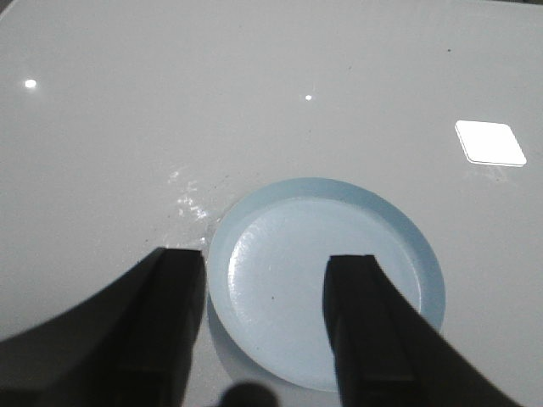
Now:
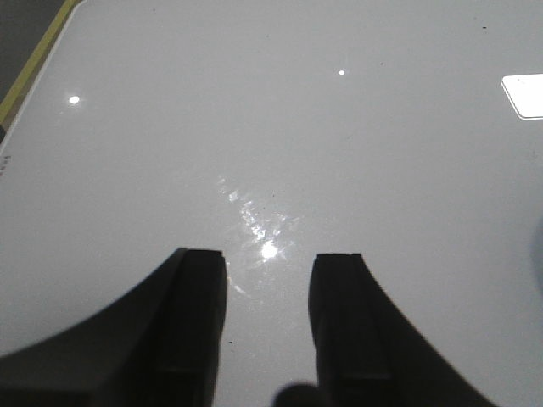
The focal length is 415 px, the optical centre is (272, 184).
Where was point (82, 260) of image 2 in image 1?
[5, 216]
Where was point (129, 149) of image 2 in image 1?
[77, 110]
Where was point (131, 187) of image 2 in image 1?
[73, 149]
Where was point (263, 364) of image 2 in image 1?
hidden
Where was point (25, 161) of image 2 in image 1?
out of view
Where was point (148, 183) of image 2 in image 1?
[93, 147]
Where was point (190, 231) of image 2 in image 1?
[132, 199]
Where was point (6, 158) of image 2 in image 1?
out of view
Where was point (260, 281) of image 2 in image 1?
hidden
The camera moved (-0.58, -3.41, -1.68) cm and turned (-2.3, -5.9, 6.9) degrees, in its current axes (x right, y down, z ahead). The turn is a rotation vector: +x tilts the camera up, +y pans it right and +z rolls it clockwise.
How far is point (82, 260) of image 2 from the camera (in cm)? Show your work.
In image 1: (5, 216)
Lens distortion: small
Corrected for the turn = (5, 216) rotated by (2.3, 5.9, -6.9) degrees = (67, 225)
Parallax in y = 225 - 260 = -35 px
Pixels from centre = 225 - 184 = 41 px
Depth = (focal length × move down - pixels from centre × move ahead) / parallax = (415 × (-3.41) - 41 × (-1.68)) / (-35) = (-1415.15 - (-68.88)) / (-35) = -1346.27 / (-35) = 38.5 cm
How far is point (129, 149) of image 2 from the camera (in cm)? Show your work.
In image 1: (77, 110)
Lens distortion: small
Corrected for the turn = (77, 110) rotated by (2.3, 5.9, -6.9) degrees = (118, 117)
Parallax in y = 117 - 149 = -32 px
Pixels from centre = 117 - 184 = -67 px
Depth = (focal length × move down - pixels from centre × move ahead) / parallax = (415 × (-3.41) - (-67) × (-1.68)) / (-32) = (-1415.15 - 112.56) / (-32) = -1527.71 / (-32) = 47.7 cm
